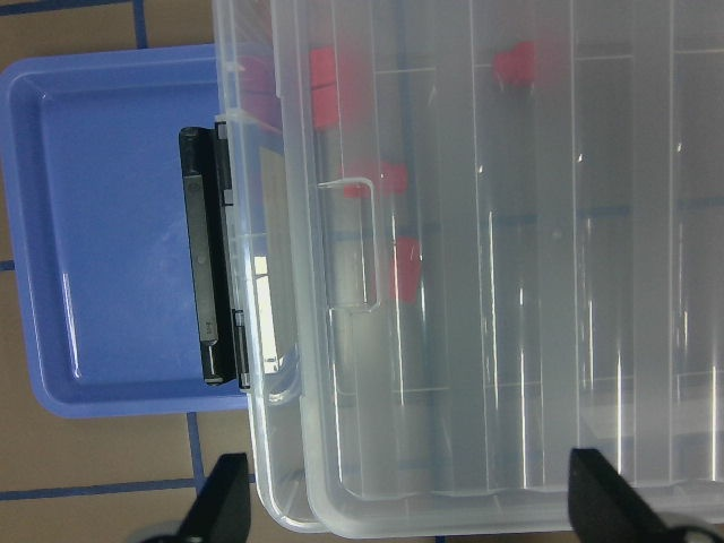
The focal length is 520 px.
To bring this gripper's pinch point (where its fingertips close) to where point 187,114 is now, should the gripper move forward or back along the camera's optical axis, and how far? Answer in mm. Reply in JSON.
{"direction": "forward", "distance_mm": 330}

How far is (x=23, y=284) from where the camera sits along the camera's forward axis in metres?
0.488

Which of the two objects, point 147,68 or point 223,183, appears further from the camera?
point 147,68

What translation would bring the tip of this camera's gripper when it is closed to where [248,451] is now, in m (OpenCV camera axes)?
(-0.130, 0.122, 0.366)

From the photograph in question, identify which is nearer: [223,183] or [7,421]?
[223,183]

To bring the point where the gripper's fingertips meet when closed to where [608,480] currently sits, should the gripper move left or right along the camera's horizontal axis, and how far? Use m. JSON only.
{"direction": "right", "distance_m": 0.047}

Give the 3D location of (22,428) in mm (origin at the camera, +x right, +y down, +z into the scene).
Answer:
(-346, 156, 527)

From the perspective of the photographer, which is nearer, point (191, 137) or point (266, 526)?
point (191, 137)

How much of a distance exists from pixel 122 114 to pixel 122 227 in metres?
0.106

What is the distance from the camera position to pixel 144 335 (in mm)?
514

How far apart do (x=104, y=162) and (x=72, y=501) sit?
0.346 meters

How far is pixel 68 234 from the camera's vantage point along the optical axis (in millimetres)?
504

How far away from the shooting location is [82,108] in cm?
49.0

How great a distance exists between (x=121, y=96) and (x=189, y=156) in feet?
0.653

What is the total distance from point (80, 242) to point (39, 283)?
0.053m

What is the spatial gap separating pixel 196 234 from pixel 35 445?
34.4cm

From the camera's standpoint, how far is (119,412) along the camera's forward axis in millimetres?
504

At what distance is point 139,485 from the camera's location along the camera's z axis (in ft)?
1.749

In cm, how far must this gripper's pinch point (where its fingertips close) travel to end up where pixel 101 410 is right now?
44.0

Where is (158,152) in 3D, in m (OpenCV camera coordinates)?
(-0.194, -0.114, 0.494)

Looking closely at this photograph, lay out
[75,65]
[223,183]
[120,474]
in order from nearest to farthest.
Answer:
[223,183] → [75,65] → [120,474]

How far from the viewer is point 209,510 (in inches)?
4.55

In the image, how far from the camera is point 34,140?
489 mm

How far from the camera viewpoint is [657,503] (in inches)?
10.39

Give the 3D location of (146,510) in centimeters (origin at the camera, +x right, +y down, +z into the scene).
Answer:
(-22.4, 24.3, 53.7)

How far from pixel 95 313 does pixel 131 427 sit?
119 mm

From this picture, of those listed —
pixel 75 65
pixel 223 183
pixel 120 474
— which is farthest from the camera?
pixel 120 474
